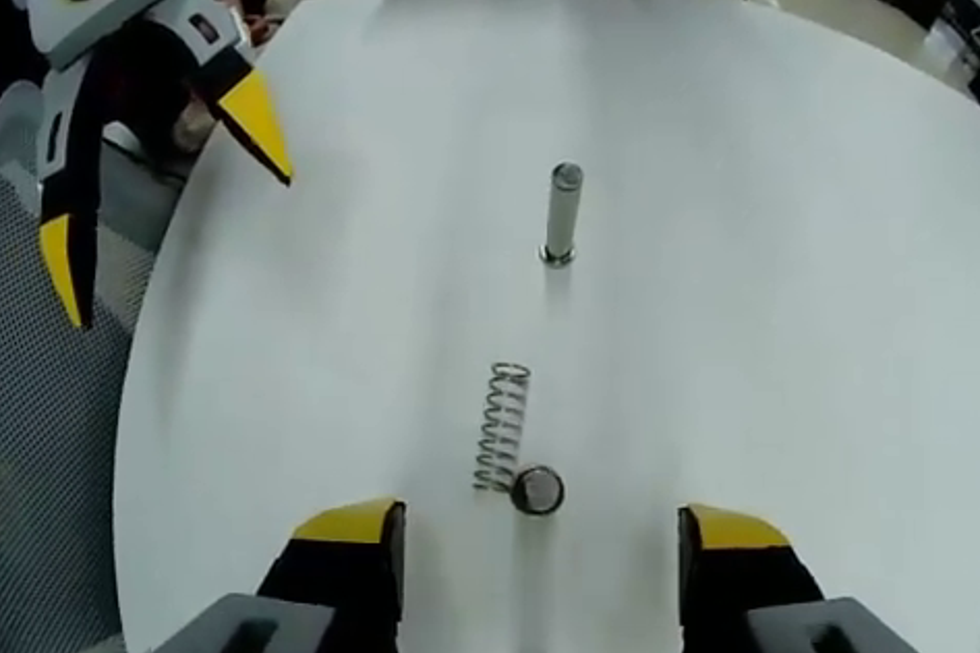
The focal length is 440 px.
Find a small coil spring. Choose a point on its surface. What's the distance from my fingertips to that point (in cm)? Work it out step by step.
Where the fingertips would meet: at (545, 522), depth ≈ 12.5 cm
Small coil spring: at (508, 384), depth ≈ 18.5 cm
Ahead = object depth - fingertip depth = 18.5 - 12.5 = 6.0 cm
Right of the fingertips ≈ -1.4 cm
Down from the fingertips ≈ -3.5 cm
Distance = √(ahead² + right² + down²) = √(6.0² + (-1.4)² + (-3.5)²) = 7.1 cm
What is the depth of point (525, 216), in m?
0.216
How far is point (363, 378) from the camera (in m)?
0.184
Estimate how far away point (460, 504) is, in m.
0.165
